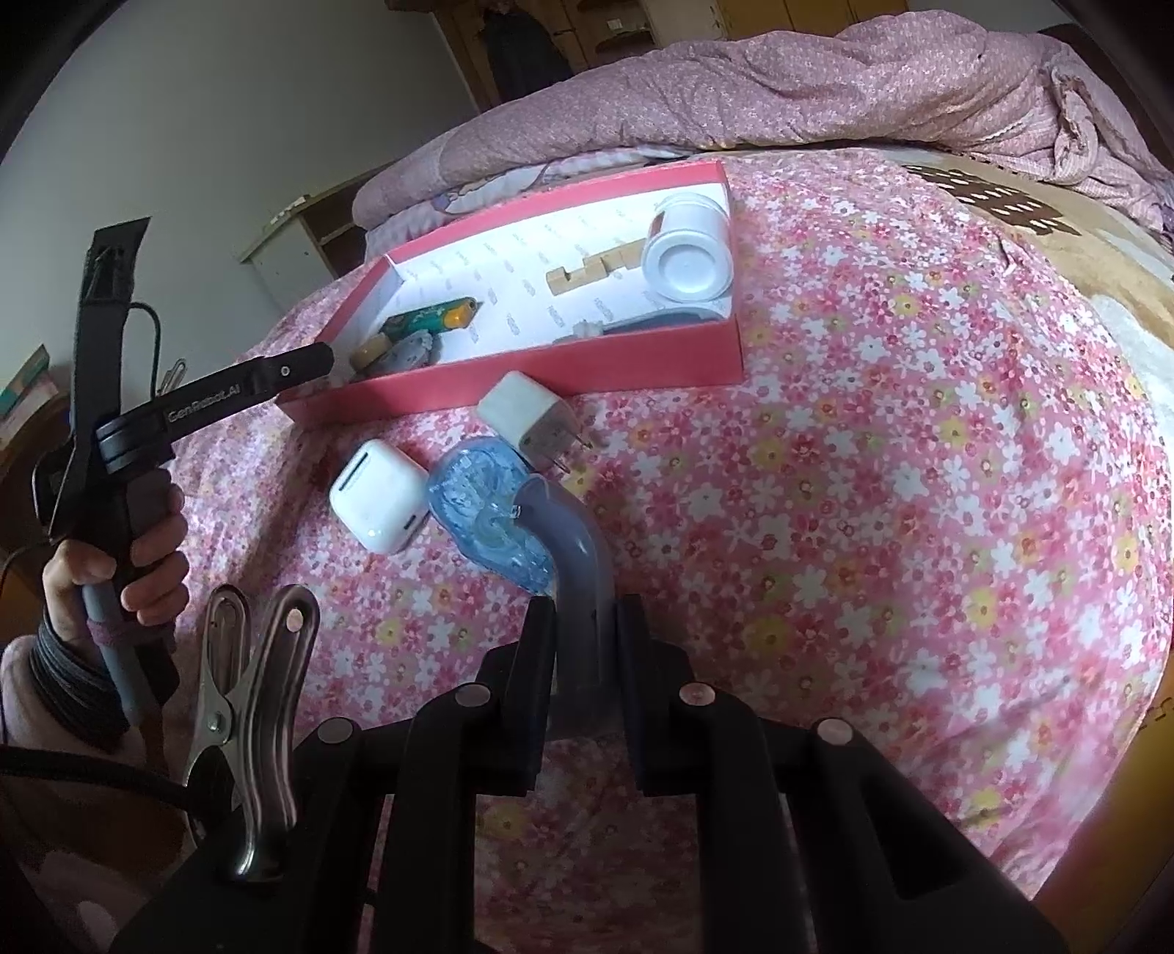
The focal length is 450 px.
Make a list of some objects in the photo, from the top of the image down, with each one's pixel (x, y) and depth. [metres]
1. wooden puzzle piece: [595, 268], 0.223 m
2. pink box: [706, 353], 0.151 m
3. white power adapter: [540, 425], 0.158 m
4. blue plastic object: [472, 490], 0.168 m

